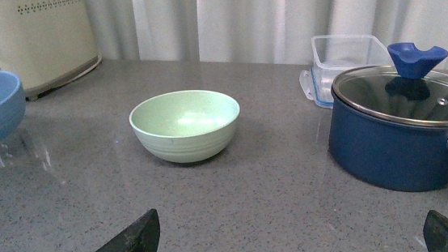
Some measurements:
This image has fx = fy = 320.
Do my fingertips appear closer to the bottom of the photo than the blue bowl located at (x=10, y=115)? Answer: yes
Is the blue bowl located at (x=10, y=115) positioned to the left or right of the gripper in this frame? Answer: left
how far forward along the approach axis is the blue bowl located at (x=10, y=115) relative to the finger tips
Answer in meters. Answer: 0.251 meters
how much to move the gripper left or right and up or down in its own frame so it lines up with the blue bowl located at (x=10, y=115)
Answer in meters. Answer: left: 0.289 meters / down: 0.080 meters
